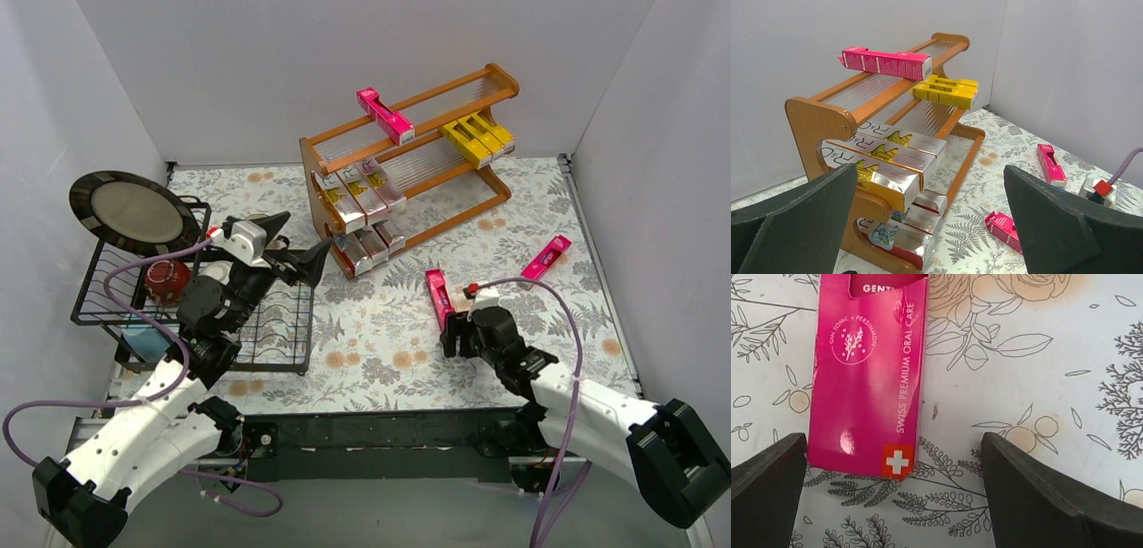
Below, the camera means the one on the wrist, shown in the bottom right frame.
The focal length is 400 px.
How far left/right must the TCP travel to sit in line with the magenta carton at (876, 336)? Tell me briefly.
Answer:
Close to 0.2 in to the left.
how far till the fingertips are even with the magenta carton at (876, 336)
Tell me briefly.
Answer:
Around 0.6 in to go.
